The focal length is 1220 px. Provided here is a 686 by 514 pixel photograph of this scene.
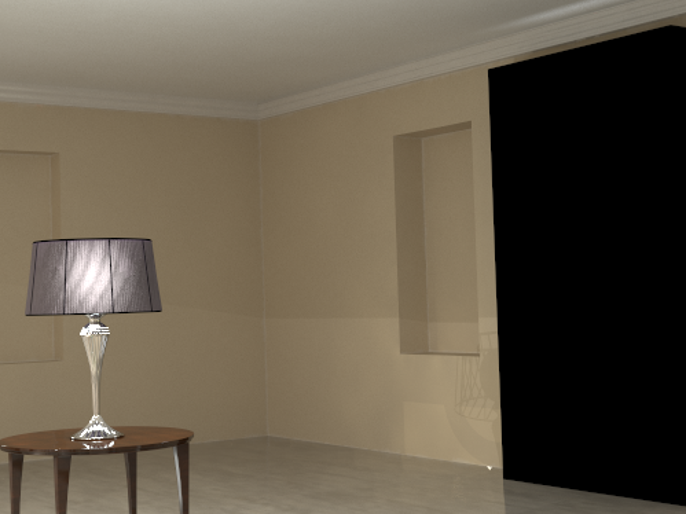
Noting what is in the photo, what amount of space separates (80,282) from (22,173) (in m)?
3.96

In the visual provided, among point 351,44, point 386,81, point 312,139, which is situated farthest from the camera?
point 312,139

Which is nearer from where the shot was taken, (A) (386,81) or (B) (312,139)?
(A) (386,81)

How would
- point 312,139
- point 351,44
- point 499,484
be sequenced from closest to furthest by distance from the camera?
point 499,484
point 351,44
point 312,139

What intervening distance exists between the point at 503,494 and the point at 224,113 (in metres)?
3.71

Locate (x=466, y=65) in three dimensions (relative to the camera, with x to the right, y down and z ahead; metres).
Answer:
(0.70, -1.08, 6.89)

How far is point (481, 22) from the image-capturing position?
6.31 metres

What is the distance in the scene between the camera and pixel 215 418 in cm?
836

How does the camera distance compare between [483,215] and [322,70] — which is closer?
[483,215]

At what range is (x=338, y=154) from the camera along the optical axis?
792cm

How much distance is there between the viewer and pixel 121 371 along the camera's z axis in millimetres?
7942

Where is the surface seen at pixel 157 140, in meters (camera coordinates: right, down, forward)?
(-1.26, -0.79, 8.18)

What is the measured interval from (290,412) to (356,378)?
802 millimetres

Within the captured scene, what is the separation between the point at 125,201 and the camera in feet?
26.3

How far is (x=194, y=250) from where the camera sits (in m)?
8.31

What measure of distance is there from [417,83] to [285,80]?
952mm

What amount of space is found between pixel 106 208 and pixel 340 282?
161 cm

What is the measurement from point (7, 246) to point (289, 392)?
7.07 feet

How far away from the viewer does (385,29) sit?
6.39 m

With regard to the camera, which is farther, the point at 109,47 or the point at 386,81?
the point at 386,81

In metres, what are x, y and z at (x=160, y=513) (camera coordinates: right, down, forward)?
(-0.84, 1.18, 5.58)

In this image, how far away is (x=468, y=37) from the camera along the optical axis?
6.67m

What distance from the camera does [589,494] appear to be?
19.2 feet
